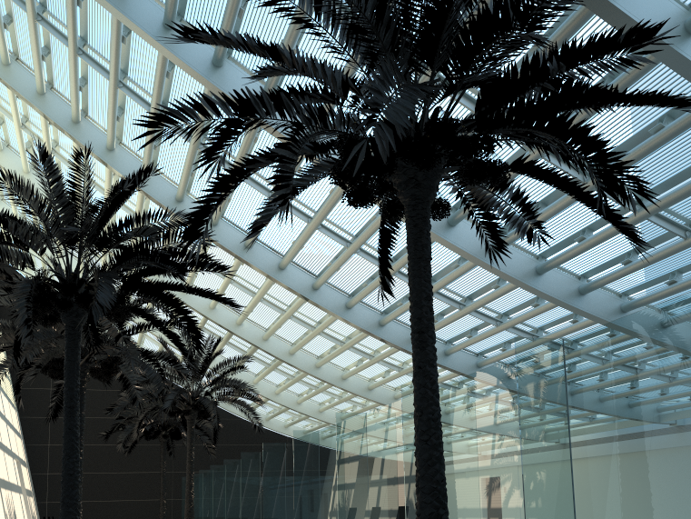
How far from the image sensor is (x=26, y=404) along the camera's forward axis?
113ft

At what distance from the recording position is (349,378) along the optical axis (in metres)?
25.7

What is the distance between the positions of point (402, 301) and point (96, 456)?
2129 cm

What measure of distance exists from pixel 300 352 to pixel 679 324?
2023 cm

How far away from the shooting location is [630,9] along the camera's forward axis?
8690 mm

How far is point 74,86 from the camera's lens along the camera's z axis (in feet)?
58.2

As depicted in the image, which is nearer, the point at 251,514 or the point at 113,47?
the point at 113,47

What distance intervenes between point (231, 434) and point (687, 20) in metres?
31.0

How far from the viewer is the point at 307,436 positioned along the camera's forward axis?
14.9 metres

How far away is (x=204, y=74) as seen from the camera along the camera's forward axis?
13.8 meters

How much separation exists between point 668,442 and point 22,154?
21.6 m

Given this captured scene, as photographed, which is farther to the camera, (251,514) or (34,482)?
(34,482)

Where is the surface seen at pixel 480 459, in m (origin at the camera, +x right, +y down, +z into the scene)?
(1.51, 2.22, 8.59)

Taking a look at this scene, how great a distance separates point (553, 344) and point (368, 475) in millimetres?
5747

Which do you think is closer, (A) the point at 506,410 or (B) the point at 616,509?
(B) the point at 616,509

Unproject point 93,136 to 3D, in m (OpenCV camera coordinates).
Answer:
(-5.83, -2.78, 19.26)

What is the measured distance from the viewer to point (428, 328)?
7462 mm

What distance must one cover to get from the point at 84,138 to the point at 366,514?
38.4ft

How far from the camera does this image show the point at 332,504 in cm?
1379

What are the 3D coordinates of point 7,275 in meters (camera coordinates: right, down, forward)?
(-4.89, 0.26, 11.75)

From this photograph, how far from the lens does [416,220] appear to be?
779 centimetres

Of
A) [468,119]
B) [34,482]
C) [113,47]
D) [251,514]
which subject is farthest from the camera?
[34,482]

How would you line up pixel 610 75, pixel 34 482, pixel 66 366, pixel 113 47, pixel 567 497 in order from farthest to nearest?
pixel 34 482 > pixel 113 47 > pixel 66 366 > pixel 610 75 > pixel 567 497
